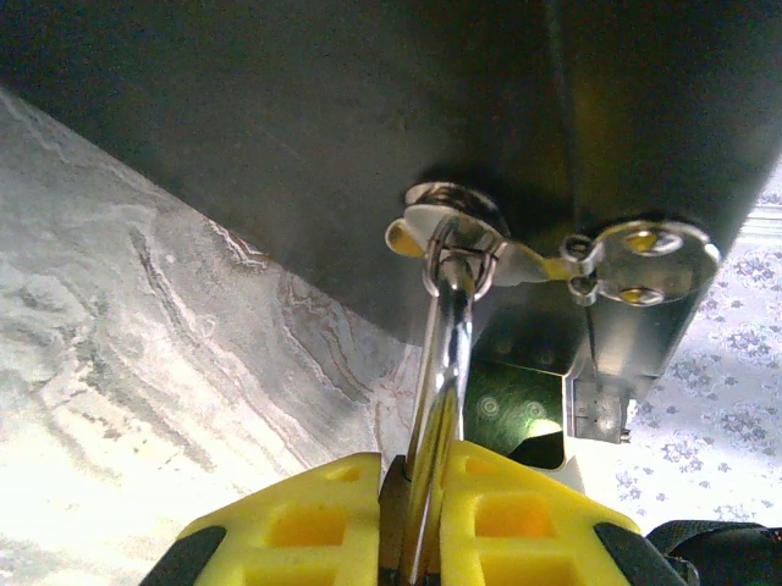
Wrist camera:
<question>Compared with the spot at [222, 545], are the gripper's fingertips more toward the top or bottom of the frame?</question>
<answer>Top</answer>
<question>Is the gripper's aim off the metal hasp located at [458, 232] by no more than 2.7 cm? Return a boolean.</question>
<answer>False</answer>
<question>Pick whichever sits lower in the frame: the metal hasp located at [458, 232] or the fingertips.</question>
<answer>The fingertips</answer>
